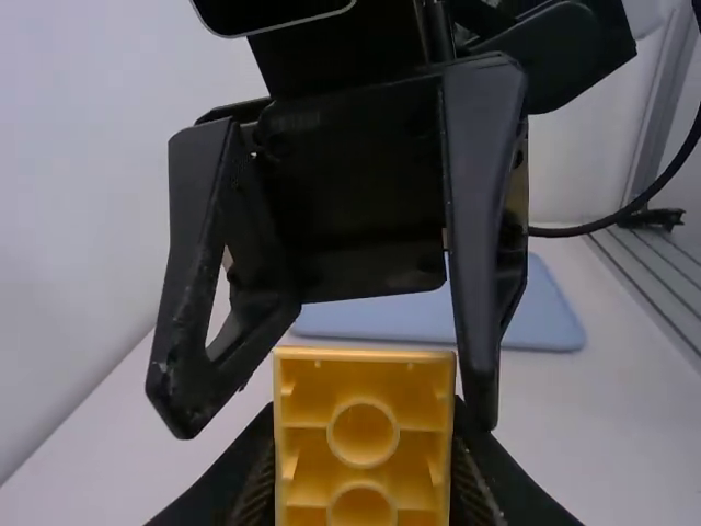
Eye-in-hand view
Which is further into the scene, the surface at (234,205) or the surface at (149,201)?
Given the surface at (234,205) and the surface at (149,201), the farther one from the lens is the surface at (149,201).
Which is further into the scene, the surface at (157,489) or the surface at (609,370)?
Given the surface at (157,489) and the surface at (609,370), the farther one from the lens is the surface at (609,370).
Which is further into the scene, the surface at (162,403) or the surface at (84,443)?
Given the surface at (162,403) and the surface at (84,443), the farther one from the lens is the surface at (84,443).
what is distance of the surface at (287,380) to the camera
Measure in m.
The estimated depth of the surface at (287,380) from the camera is 0.077 m.
